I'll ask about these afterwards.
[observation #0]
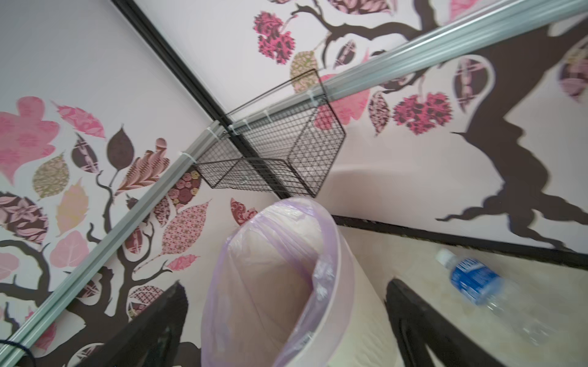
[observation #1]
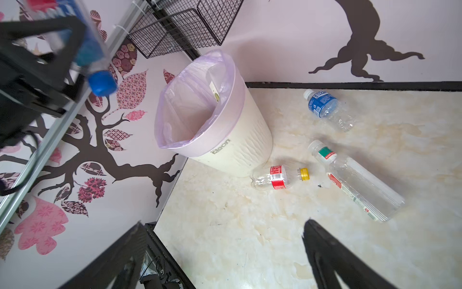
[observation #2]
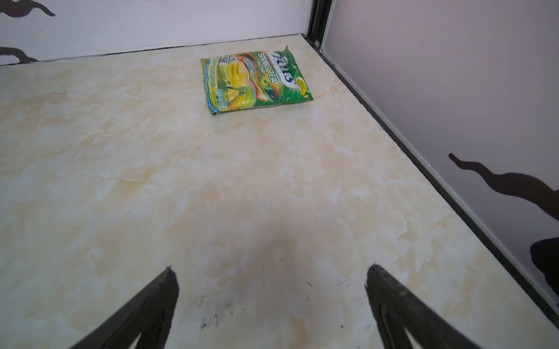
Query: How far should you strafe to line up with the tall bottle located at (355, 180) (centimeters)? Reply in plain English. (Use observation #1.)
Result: Relative to the jaws, the side-to-side position of the tall bottle located at (355, 180) is 32.3cm right.
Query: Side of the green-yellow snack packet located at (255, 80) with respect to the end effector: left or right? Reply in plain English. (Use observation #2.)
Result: Relative to the gripper, the green-yellow snack packet located at (255, 80) is on the left.
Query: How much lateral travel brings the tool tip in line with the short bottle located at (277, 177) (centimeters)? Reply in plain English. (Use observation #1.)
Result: Laterally, the short bottle located at (277, 177) lies away from the gripper tips by 14.8cm right.
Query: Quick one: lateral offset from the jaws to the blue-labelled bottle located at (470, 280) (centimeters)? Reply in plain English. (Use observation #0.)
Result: To line the gripper up with the blue-labelled bottle located at (470, 280), it needs to move 32.7cm right.
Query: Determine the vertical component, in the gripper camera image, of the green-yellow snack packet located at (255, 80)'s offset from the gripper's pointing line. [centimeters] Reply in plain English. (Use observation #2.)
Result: Seen from the wrist camera, the green-yellow snack packet located at (255, 80) sits off the gripper axis vertically, at 6.3cm up.
